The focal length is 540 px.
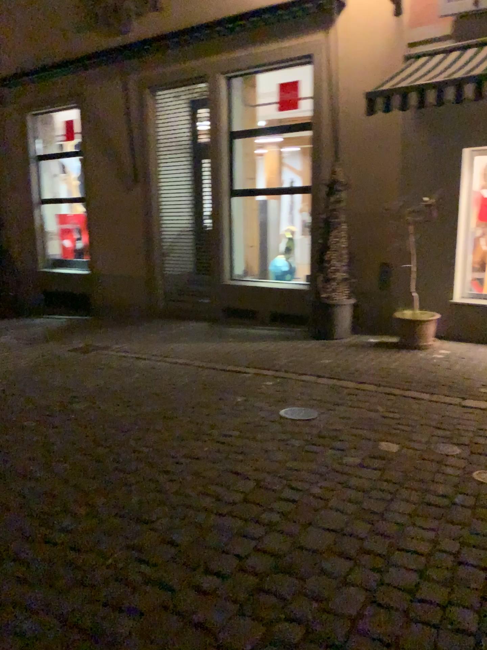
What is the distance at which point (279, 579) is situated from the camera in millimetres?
2129

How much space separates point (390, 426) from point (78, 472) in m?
2.17

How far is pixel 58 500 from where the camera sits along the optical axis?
278 cm

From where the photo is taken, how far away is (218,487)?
2.91 meters

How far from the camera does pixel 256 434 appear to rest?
12.2ft

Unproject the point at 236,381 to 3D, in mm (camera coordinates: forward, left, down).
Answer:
(4914, 60, 578)

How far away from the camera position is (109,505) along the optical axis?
2.71 meters

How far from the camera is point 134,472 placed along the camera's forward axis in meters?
3.11

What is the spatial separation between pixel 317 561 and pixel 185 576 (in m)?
0.55

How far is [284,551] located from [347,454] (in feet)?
3.84

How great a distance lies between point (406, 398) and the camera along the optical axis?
14.7 ft

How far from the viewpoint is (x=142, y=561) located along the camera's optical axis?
224 cm

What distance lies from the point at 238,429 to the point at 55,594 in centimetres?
192

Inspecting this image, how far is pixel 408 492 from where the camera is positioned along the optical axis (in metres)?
2.89

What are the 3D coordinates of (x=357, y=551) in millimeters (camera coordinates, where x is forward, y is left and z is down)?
(2324, -500, 1011)

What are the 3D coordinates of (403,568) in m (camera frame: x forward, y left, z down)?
(2.20, -0.66, 1.03)
